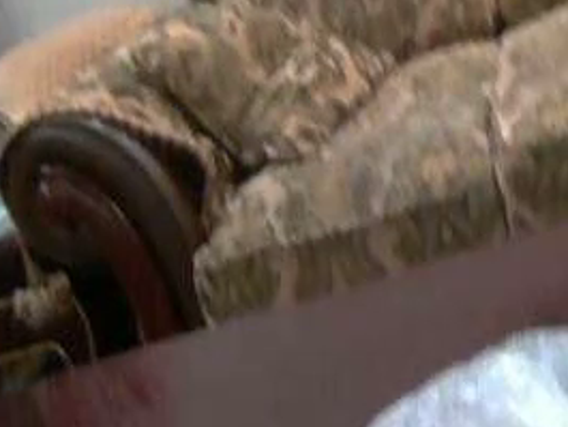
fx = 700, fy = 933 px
Report the depth value at the spot at (264, 400). Answer in metres. 0.61 m.
Work out whether the spot at (352, 252) or the spot at (335, 97) is the more distant one. The spot at (335, 97).
The spot at (223, 82) is how far from the camera? Answer in metres. 1.35 m.
Say the depth of the spot at (140, 325). Answer in metres. 1.33 m.
What depth would a depth sensor at the camera report for the spot at (496, 16)? Answer in metres. 1.50 m.
